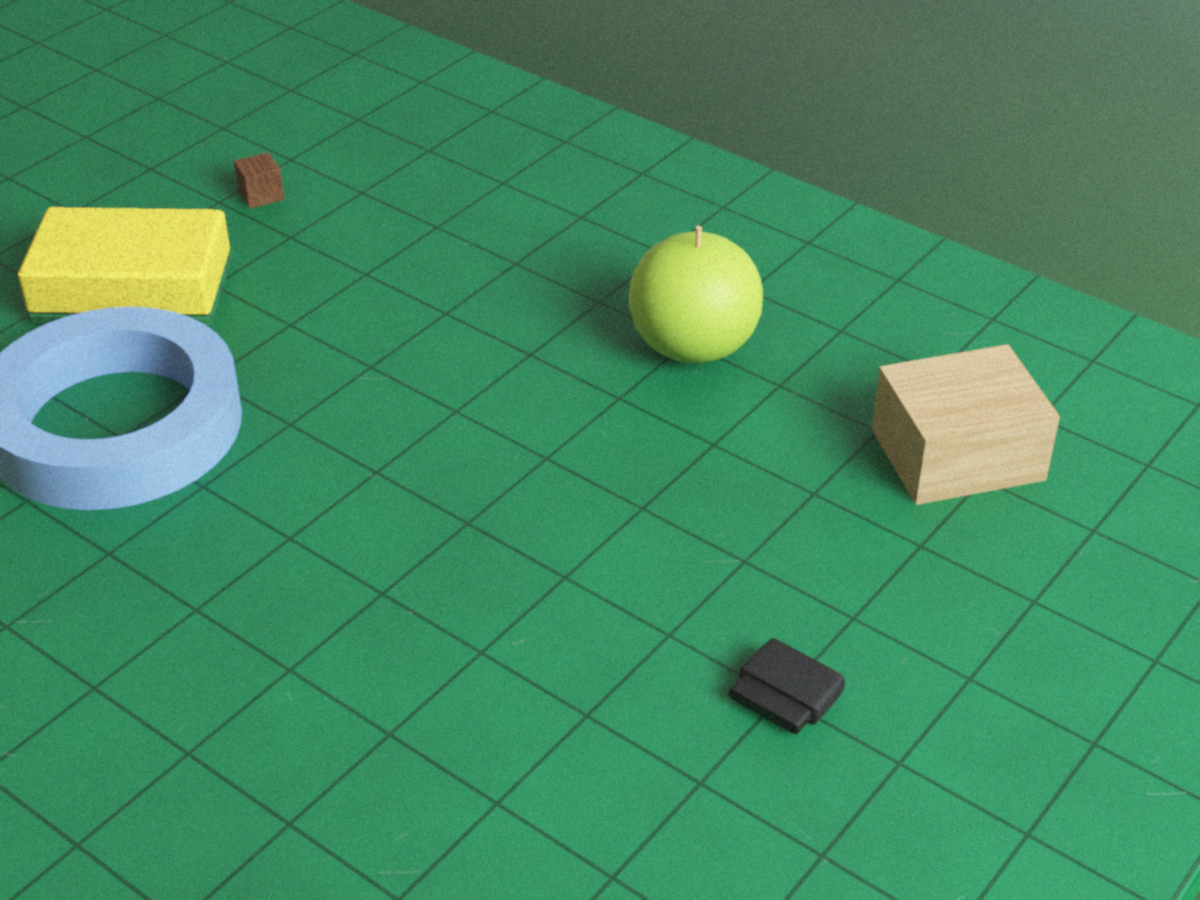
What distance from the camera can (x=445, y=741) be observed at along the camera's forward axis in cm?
68.0

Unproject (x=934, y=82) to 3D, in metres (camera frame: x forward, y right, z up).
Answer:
(1.089, 0.198, 0.217)

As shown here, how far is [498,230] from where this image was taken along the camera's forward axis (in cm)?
93.2

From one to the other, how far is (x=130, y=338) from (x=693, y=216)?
0.952 feet

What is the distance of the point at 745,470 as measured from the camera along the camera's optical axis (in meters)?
0.794

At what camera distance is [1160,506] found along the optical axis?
2.548ft

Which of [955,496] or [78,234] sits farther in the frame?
[78,234]

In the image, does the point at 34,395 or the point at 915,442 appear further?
the point at 34,395

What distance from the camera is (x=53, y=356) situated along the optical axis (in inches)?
32.35

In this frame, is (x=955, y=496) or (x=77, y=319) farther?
(x=77, y=319)

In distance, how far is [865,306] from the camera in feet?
2.898

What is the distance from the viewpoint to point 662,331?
0.822m

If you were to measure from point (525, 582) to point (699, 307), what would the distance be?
154 millimetres

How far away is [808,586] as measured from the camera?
2.429 ft

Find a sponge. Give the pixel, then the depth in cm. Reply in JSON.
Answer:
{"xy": [126, 262], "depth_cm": 85.8}

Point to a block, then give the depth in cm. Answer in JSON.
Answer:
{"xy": [964, 423], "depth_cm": 76.2}

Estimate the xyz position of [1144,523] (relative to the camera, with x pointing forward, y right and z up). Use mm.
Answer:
(769, 227, -31)

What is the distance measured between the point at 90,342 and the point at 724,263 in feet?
0.942

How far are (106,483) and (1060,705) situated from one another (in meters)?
0.394
